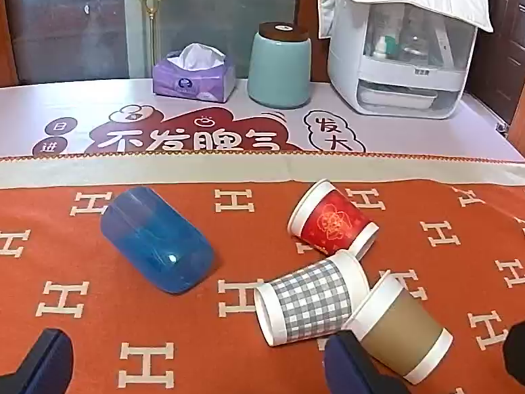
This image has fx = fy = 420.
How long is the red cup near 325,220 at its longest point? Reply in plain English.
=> Around 85 millimetres long.
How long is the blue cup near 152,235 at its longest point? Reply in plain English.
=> Around 118 millimetres long.
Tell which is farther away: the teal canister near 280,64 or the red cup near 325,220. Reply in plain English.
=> The teal canister, it's more distant.
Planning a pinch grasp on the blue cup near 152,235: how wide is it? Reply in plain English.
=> Around 66 millimetres, I'd say.
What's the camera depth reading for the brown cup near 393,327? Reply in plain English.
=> Estimated at 302 millimetres.
